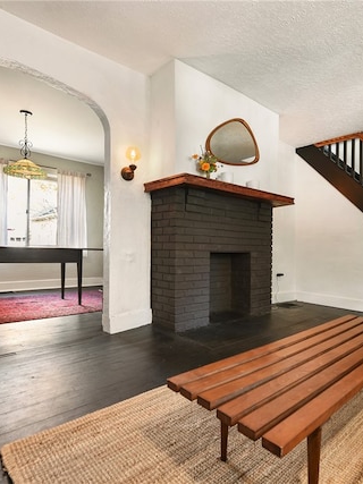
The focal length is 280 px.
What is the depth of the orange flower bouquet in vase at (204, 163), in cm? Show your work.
Opposite edges: (197, 153), (213, 176)
Physical size ~ 30.4 cm
Size in the image = sqrt((213 - 197)**2 + (176 - 153)**2) = 28 px
Distance from the camera = focal length * physical size / size in the image = 280 * 30.4 / 28 = 304.0 cm
